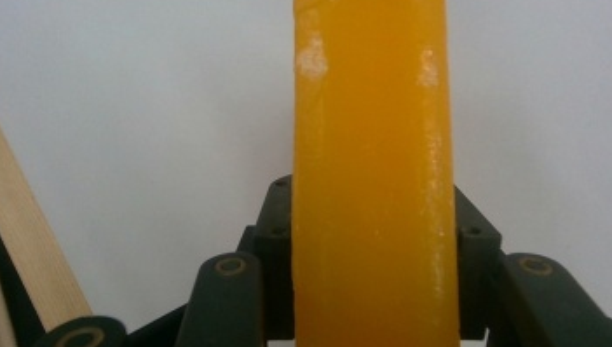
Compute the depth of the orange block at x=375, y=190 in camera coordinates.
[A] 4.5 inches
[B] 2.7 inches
B
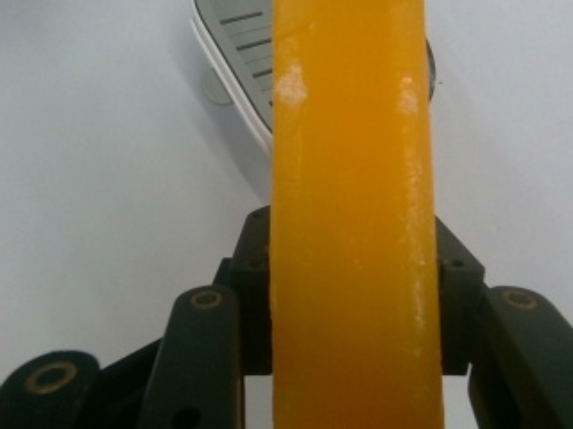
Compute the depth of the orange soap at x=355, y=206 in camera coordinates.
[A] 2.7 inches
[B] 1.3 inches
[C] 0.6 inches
A
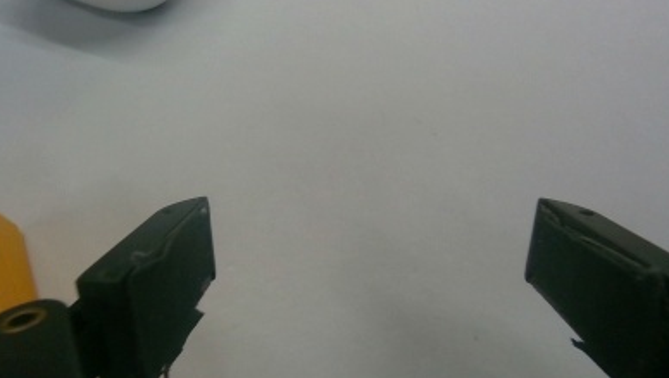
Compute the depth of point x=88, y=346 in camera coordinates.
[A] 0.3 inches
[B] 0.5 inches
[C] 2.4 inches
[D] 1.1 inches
C
